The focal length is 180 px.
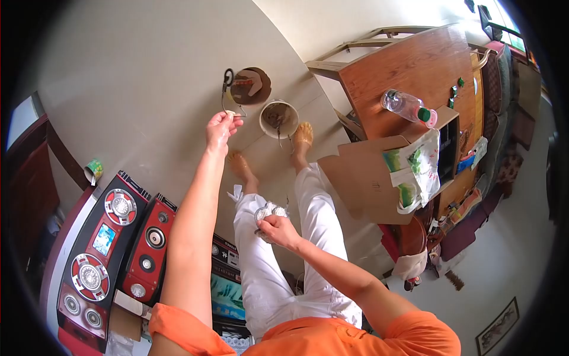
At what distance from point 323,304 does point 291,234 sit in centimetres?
23.7

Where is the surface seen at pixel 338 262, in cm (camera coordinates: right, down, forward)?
(12.1, 18.7, 36.0)

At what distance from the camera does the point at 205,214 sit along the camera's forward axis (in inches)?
11.66

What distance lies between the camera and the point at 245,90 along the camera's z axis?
63.3 centimetres

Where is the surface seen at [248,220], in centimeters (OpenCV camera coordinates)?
(-12.1, 14.1, 60.1)

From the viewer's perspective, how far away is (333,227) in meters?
0.537

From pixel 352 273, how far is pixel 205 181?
13.93 inches

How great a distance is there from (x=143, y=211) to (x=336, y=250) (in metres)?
0.970

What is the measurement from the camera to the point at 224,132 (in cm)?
37.2

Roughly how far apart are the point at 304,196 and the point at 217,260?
79.9 centimetres

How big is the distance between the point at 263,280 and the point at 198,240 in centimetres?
30.2

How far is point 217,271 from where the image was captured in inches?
38.98

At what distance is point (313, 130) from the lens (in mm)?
826

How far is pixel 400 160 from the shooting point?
18.63 inches

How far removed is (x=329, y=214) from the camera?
558mm

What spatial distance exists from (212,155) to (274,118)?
0.477 metres

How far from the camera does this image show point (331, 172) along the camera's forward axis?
66.2 cm

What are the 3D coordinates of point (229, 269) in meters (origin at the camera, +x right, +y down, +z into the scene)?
(-0.360, 0.603, 1.055)
